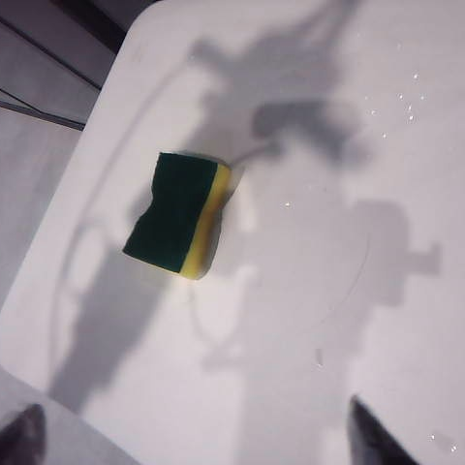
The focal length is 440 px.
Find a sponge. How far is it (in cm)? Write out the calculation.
Location: (177, 213)
Edges: (162, 268), (205, 156)
Size in the image = √((205 - 162)² + (268 - 156)²) = 120 px
Real size ≈ 10.6 cm
Depth = focal length × real size / size in the image = 440 × 10.6 / 120 = 38.9 cm
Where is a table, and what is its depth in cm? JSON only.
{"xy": [427, 271], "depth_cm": 29.0}
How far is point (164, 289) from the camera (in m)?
0.406
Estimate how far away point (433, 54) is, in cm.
33.0
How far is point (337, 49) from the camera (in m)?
0.376
